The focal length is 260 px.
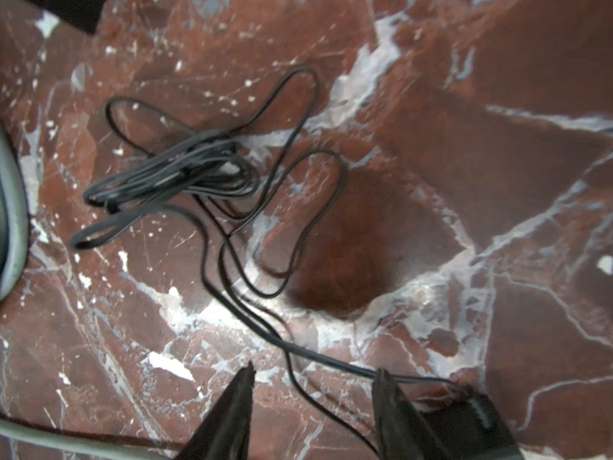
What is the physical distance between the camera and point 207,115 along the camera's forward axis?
10.9cm

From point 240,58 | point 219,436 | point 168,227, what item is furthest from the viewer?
point 168,227

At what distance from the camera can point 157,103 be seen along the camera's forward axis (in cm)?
11.1

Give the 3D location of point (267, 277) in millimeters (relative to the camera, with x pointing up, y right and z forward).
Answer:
(-21, -18, 121)

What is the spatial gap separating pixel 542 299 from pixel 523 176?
0.158 ft

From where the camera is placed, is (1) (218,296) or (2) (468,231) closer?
(2) (468,231)

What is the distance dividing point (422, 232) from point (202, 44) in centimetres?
11.2

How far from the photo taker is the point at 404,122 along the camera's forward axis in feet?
0.32

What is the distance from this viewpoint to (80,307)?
142mm

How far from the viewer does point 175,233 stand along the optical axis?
4.85 inches

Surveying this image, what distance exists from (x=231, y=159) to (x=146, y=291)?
7.9 cm

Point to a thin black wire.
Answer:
(173, 175)

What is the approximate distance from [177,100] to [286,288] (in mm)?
89

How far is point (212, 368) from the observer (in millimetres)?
137

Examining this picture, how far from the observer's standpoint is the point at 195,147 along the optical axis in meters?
0.11

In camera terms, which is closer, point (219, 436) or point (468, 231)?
point (219, 436)

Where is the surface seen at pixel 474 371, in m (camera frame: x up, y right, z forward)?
(-0.060, 0.076, 0.115)

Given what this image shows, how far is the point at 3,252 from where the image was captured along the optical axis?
0.440ft
